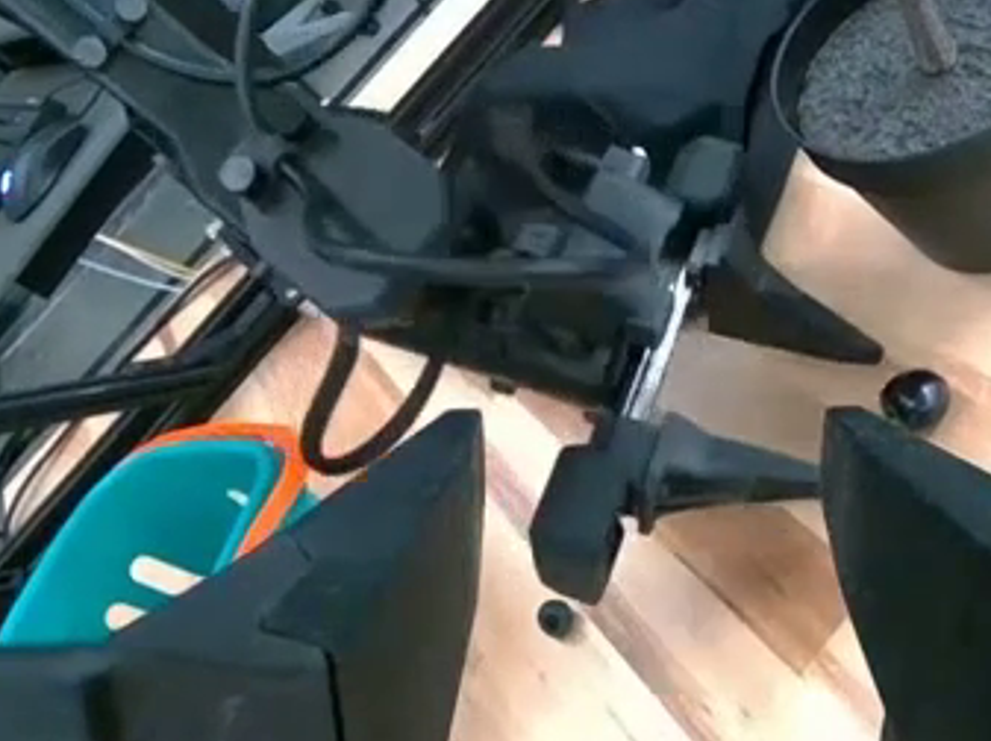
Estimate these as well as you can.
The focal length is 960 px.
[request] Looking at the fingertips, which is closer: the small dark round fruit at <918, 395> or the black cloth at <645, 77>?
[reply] The small dark round fruit.
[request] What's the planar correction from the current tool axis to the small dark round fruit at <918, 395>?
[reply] Right by 4.6 inches, then down by 4.2 inches.
